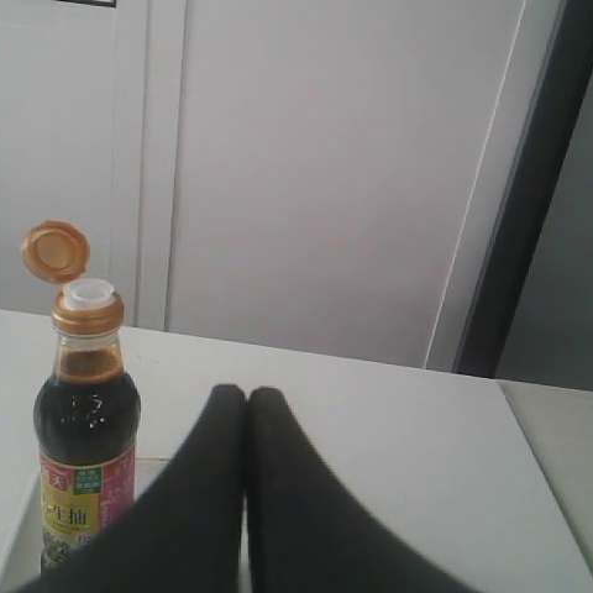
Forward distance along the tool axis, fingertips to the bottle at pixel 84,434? 20.8 centimetres
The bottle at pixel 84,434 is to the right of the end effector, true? no
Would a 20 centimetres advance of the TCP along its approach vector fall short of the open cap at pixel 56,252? yes
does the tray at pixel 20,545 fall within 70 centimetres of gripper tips yes
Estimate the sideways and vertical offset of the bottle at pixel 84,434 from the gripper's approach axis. left: 9.4 centimetres, down: 14.7 centimetres
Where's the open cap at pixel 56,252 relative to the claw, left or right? left
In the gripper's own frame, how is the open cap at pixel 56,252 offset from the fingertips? left: 11.3 centimetres, down: 4.8 centimetres, forward: 25.1 centimetres
